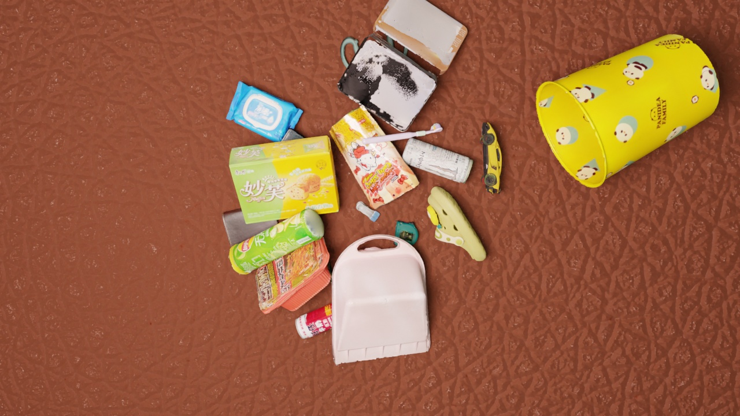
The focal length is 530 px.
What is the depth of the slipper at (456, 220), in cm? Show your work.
Edge pixels: (434, 186), (481, 261)
Physical size across the view ≈ 19.1 cm
Apparent size = √((481 − 434)² + (261 − 186)²) = 89 px
Depth = focal length × physical size / apparent size = 530 × 19.1 / 89 = 113.7 cm
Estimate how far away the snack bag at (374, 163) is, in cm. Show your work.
Edge pixels: (349, 112), (397, 198)
Physical size across the view ≈ 21.4 cm
Apparent size = √((397 − 349)² + (198 − 112)²) = 98 px
Depth = focal length × physical size / apparent size = 530 × 21.4 / 98 = 115.7 cm
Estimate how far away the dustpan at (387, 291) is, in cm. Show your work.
Edge pixels: (381, 234), (381, 358)
Physical size across the view ≈ 27.2 cm
Apparent size = 358 − 234 = 124 px
Depth = focal length × physical size / apparent size = 530 × 27.2 / 124 = 116.3 cm
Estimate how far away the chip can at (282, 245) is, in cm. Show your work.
Edge pixels: (231, 264), (321, 219)
Physical size across the view ≈ 21.9 cm
Apparent size = √((321 − 231)² + (264 − 219)²) = 101 px
Depth = focal length × physical size / apparent size = 530 × 21.9 / 101 = 114.9 cm
